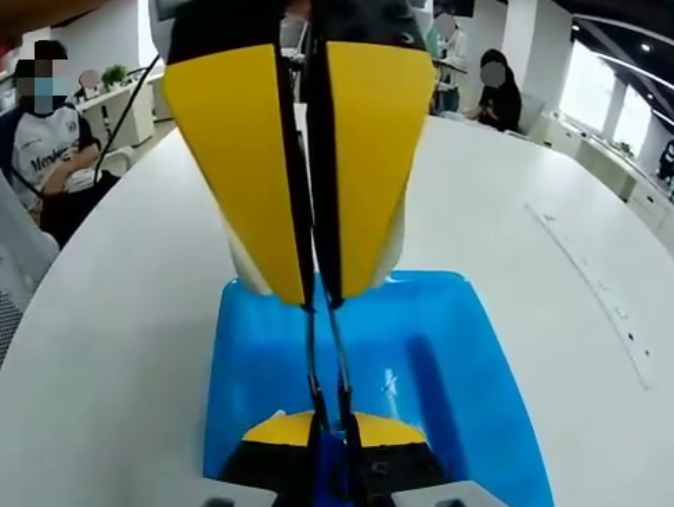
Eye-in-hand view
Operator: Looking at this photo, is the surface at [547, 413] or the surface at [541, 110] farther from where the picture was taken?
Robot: My answer is the surface at [541, 110].
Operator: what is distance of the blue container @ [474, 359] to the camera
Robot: It's roughly 122 millimetres from the lens.
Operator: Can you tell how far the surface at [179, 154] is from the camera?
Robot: About 387 millimetres from the camera.
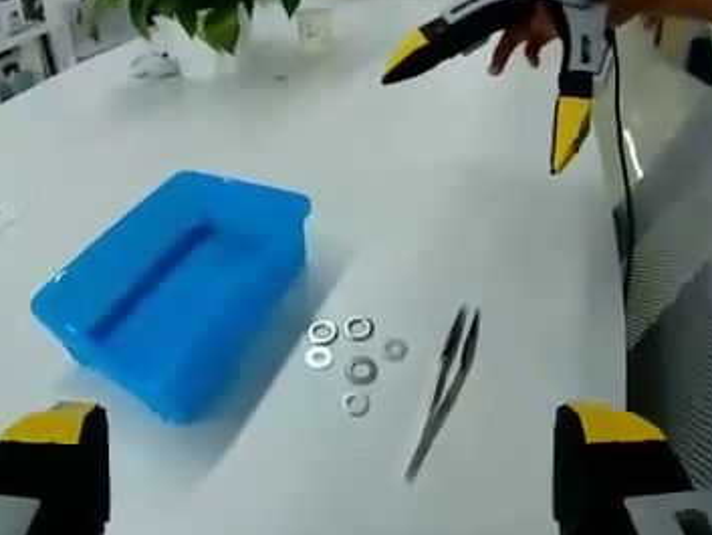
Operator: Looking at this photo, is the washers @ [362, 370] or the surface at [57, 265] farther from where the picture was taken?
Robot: My answer is the surface at [57, 265].
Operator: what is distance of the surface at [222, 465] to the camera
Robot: It's roughly 199 millimetres from the lens.
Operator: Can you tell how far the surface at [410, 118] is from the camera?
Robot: About 502 millimetres from the camera.
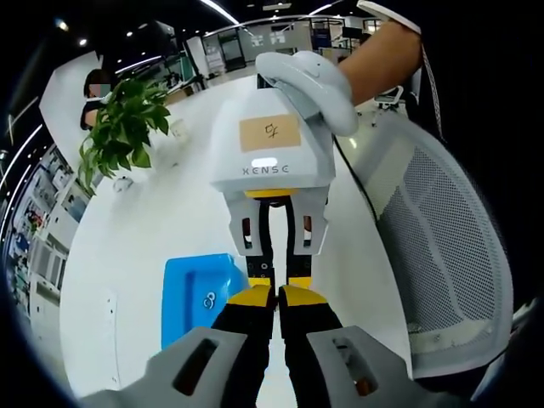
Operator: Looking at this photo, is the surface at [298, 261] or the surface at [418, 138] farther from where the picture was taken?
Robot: My answer is the surface at [418, 138].
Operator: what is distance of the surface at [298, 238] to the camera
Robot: It's roughly 144 millimetres from the lens.
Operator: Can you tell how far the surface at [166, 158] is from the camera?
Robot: About 563 millimetres from the camera.
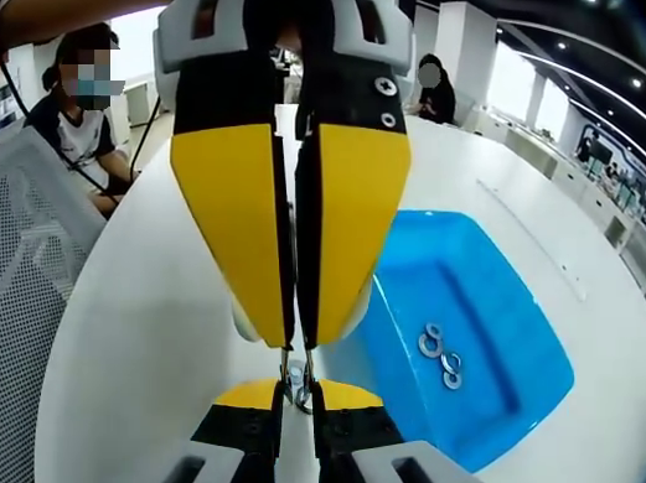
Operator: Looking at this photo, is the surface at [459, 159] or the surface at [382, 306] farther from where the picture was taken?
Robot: My answer is the surface at [459, 159].
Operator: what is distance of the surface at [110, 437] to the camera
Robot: It's roughly 78 millimetres from the lens.
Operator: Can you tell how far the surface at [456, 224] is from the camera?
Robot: About 204 millimetres from the camera.
